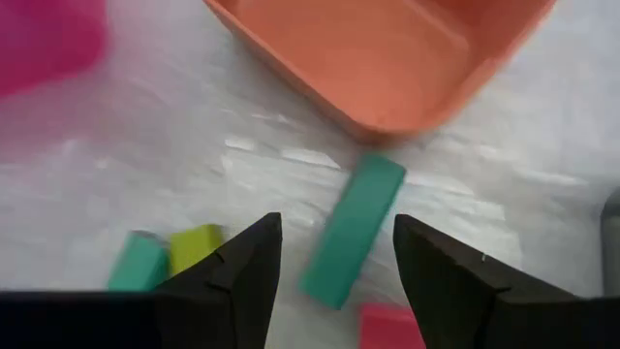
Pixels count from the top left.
(1) Does the pink bin at (52, 29) come after or before the image centre in a right-to-left scan? Return JSON.
Solution: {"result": "after"}
(2) Along the image's horizontal, which way should someone push the light green block at (197, 241) to move it toward the teal block at (366, 199), left or right? Return JSON.
Solution: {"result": "right"}
(3) Pushing the light green block at (197, 241) rightward: does that bring it nearer the image centre? Return JSON.
Solution: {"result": "yes"}
